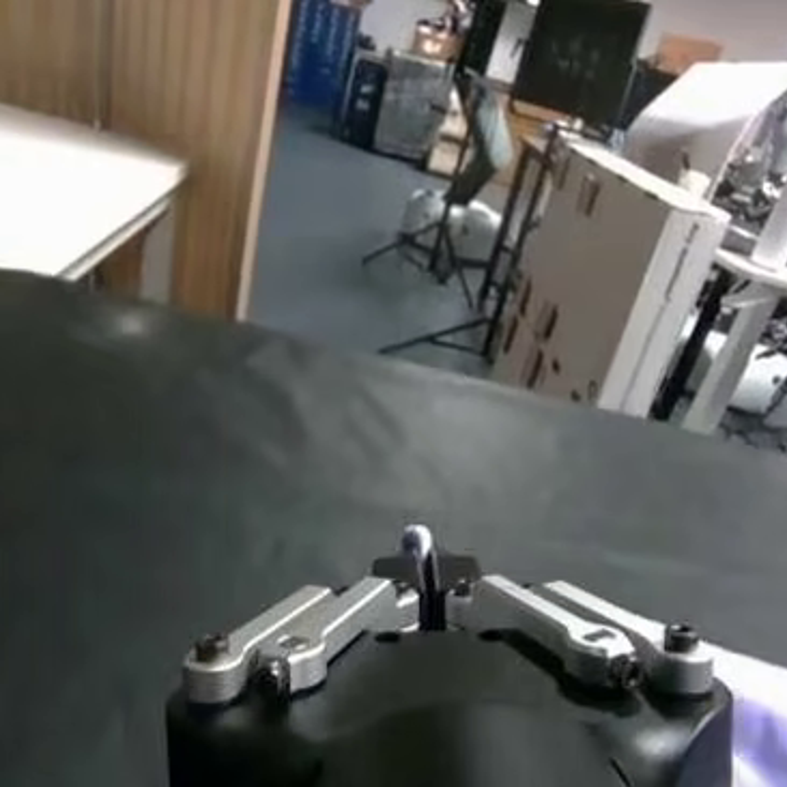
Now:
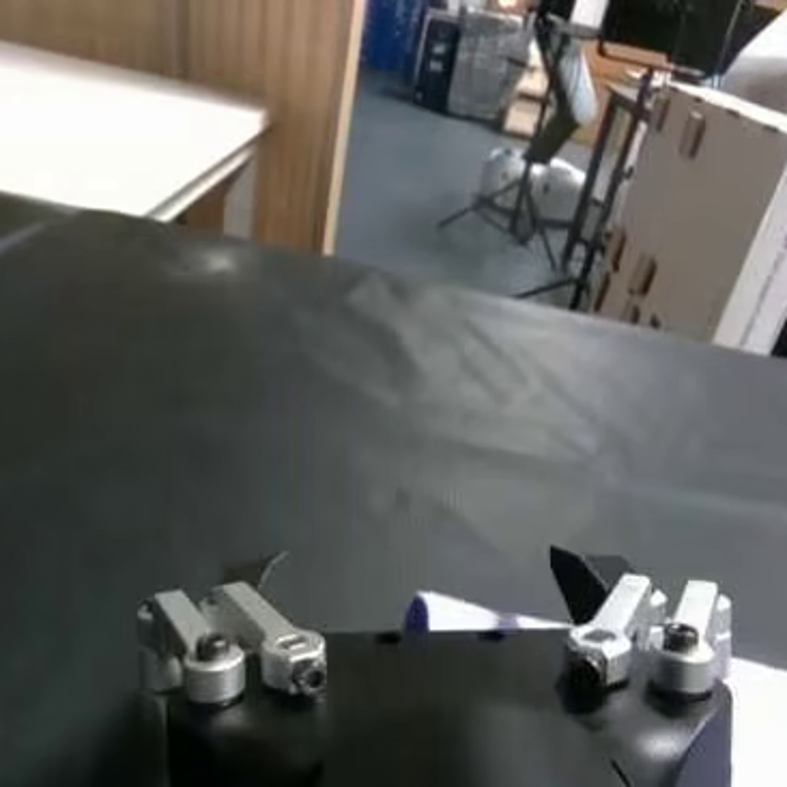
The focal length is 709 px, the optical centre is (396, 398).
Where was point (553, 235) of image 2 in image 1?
[471, 274]
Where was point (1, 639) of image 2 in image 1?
out of view
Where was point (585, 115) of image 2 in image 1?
[502, 160]
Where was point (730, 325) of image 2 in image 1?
[617, 373]
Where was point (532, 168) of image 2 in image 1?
[451, 210]
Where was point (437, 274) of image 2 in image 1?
[357, 310]
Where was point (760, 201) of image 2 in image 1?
[643, 259]
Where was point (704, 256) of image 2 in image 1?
[597, 307]
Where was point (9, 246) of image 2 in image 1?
out of view
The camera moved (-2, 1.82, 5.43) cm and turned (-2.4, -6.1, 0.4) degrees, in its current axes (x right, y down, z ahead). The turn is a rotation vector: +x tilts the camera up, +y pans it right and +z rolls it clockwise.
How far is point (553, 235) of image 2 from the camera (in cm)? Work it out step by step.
Same point in image 1: (471, 274)
Lens distortion: small
With the camera's turn undone = (471, 274) rotated by (2.4, 6.1, -0.4) degrees = (548, 240)
Shift in x = 548 - 553 = -5 px, too small to triangulate
Depth ≈ 347.6 cm
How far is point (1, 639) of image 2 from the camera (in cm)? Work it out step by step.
Same point in image 1: out of view, so can't triangulate
Depth ≈ 21.0 cm
